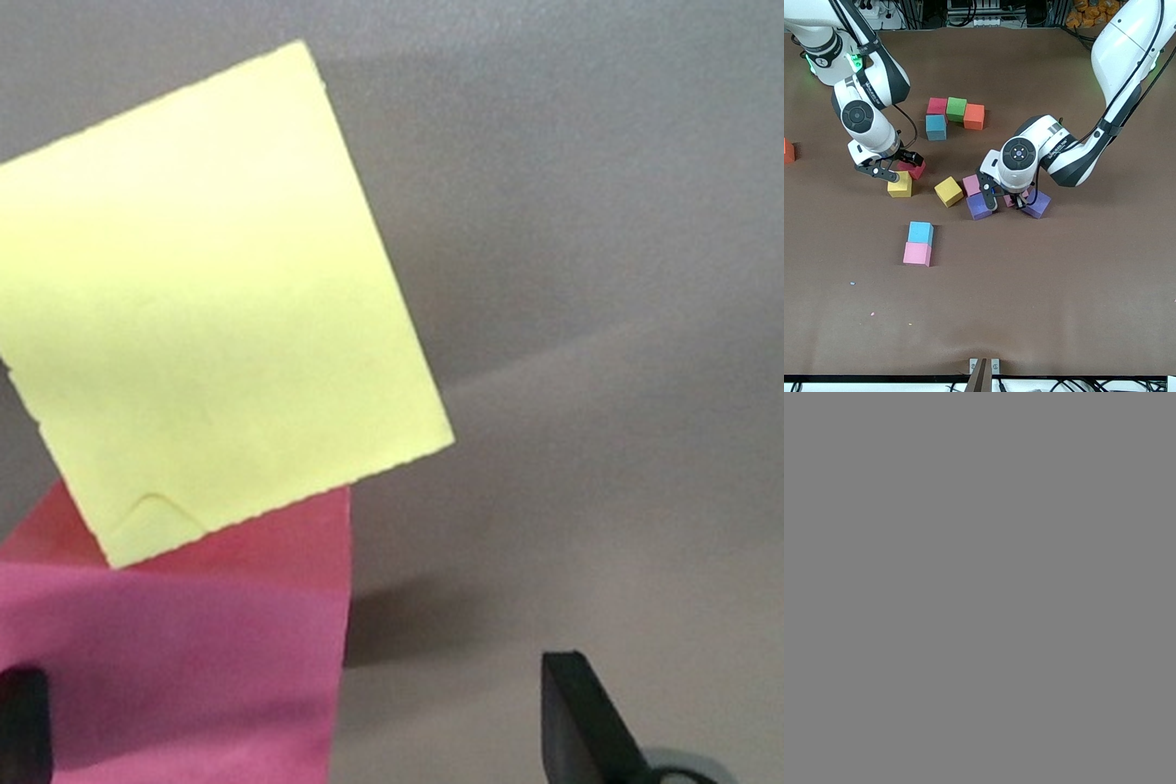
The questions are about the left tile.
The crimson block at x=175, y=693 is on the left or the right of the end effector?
Left, I think.
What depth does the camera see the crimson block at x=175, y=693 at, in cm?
14 cm.
